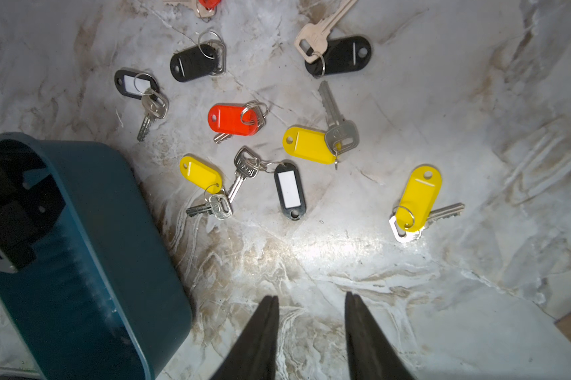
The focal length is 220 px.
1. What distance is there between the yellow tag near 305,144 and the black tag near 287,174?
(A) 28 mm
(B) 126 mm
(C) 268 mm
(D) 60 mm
A
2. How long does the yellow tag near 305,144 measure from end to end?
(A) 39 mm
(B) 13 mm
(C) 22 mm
A
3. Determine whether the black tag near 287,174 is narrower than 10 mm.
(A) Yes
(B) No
B
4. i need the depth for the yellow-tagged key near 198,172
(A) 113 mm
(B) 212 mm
B
